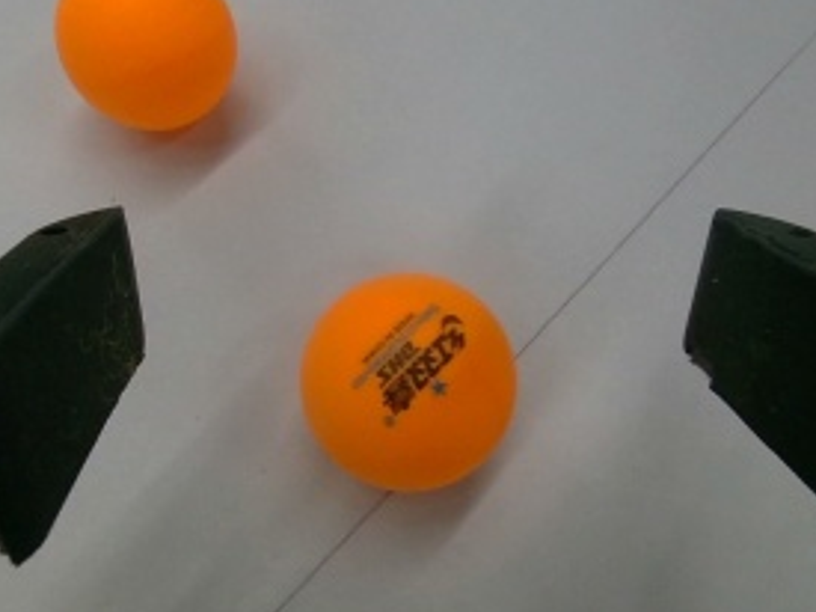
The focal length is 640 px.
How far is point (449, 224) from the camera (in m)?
0.157
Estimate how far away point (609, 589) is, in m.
0.127
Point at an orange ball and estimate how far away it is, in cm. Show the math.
Location: (143, 22)
Endpoints: (57, 38), (235, 38)
Apparent size = 235 − 57 = 178 px
Actual size ≈ 3.8 cm
Distance = focal length × actual size / apparent size = 640 × 3.8 / 178 = 13.7 cm
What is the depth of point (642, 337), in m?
0.148
